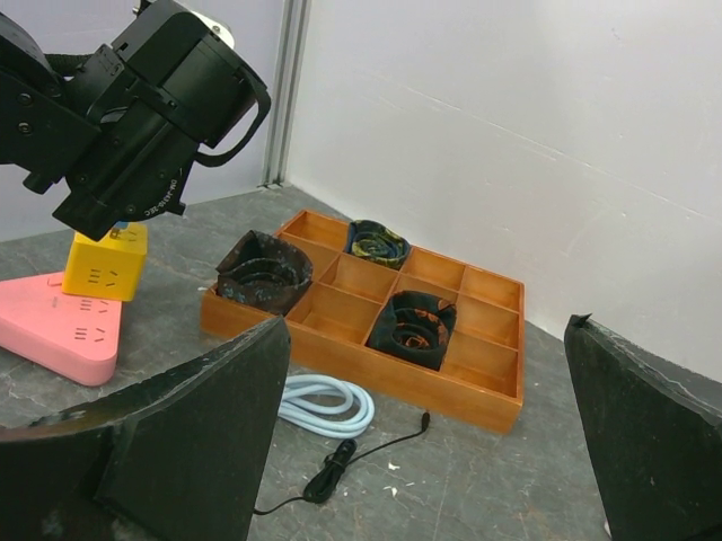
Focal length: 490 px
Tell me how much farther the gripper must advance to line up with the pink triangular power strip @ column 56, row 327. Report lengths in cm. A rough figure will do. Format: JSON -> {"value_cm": 15}
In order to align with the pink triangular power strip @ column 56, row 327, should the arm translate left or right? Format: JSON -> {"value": "left"}
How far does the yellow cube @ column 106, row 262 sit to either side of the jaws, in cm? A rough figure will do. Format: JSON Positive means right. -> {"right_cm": -30}
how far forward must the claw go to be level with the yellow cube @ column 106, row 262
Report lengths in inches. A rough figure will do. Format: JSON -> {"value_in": 8}
